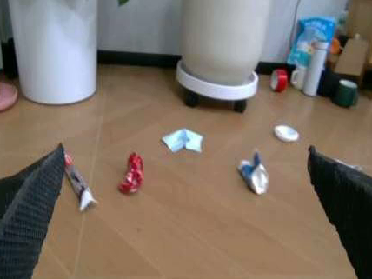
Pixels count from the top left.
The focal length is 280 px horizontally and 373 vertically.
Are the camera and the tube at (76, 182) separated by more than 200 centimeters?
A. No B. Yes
A.
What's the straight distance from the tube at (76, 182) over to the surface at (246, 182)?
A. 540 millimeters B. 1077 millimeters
A.
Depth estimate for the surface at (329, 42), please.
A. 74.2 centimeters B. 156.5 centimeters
B.
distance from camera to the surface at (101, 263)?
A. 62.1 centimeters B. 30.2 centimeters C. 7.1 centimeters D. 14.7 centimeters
A.
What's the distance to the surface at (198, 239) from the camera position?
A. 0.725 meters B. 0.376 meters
A.
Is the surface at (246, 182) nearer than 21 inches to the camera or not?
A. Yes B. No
B.
